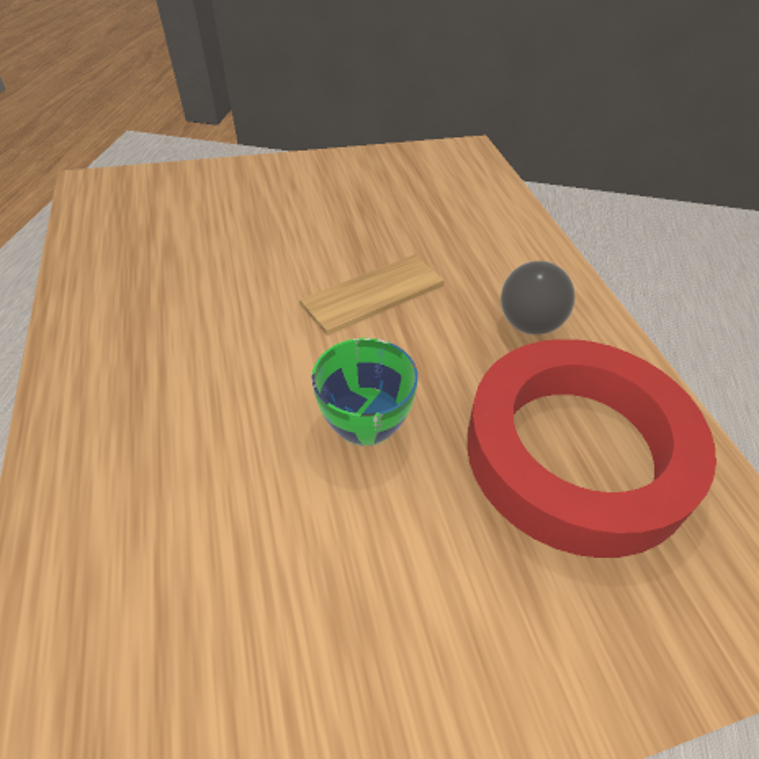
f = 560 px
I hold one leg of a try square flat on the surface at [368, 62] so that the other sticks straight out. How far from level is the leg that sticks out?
Roughly 0 deg

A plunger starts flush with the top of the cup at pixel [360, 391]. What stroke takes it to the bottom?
Roughly 2.9 cm

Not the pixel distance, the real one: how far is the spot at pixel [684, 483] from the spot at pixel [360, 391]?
Roughly 16.0 cm

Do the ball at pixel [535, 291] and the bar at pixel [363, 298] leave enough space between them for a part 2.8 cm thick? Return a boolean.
True

